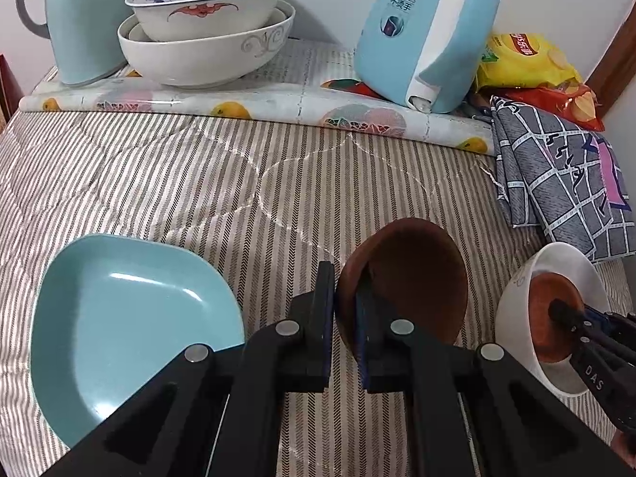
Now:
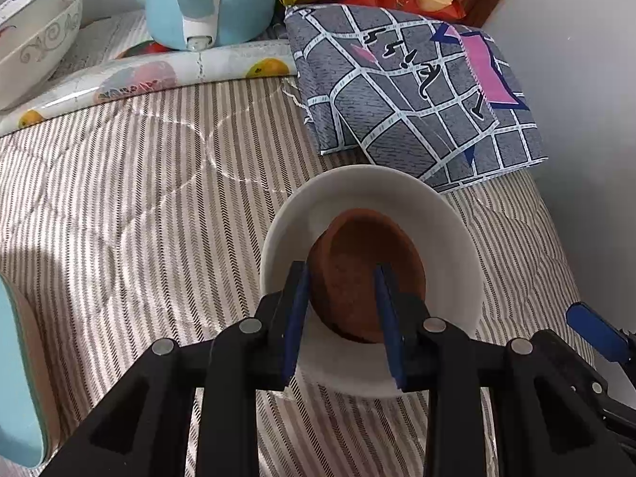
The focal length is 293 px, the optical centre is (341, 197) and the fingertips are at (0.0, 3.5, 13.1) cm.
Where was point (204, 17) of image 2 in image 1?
[435, 85]
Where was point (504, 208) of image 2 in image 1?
[606, 288]
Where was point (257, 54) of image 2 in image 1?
[469, 131]
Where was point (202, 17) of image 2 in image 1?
[434, 85]
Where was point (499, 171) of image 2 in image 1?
[607, 258]
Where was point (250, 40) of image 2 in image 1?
[451, 112]
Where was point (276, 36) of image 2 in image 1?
[470, 115]
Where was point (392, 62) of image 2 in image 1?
[560, 163]
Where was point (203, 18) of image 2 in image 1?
[434, 86]
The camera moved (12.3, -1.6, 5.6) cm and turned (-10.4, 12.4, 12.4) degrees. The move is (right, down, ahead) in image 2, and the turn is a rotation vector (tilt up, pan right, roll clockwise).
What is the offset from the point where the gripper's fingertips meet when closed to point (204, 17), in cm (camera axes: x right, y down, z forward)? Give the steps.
In image 1: (435, 85)
Lens distortion: too large to triangulate
Depth ≈ 19.5 cm
Right of the camera ≈ -11.6 cm
Down from the camera ≈ -15.3 cm
Offset = (right, down, depth) - fingertips = (-11.6, -15.3, 19.5) - (0.0, 3.5, 13.1) = (-11.6, -18.8, 6.4) cm
Would the fingertips close on that exact spot? no
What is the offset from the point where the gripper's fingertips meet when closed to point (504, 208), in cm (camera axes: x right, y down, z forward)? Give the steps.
In image 1: (606, 288)
Lens distortion: too large to triangulate
Depth ≈ 27.0 cm
Right of the camera ≈ 16.9 cm
Down from the camera ≈ 1.2 cm
Offset = (right, down, depth) - fingertips = (16.9, 1.2, 27.0) - (0.0, 3.5, 13.1) = (16.9, -2.3, 13.9) cm
Would the fingertips close on that exact spot? no
